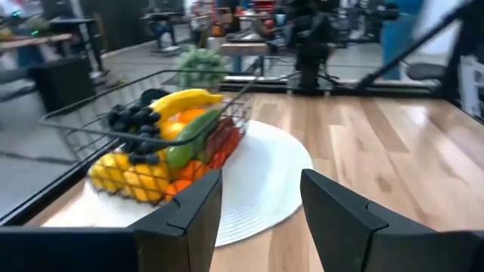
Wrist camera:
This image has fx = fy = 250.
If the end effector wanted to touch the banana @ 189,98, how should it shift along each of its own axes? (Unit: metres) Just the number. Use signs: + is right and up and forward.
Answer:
(-0.120, -0.037, 0.390)
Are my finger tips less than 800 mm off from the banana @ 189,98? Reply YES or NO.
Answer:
YES
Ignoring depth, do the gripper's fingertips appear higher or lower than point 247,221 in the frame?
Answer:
higher
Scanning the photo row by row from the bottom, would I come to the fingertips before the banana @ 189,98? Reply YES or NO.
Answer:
YES
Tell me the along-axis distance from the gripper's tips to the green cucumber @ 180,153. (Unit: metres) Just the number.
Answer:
0.228
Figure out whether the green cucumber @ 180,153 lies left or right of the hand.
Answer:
left
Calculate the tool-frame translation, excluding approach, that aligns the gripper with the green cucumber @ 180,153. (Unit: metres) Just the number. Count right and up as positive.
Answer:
(-0.102, -0.087)
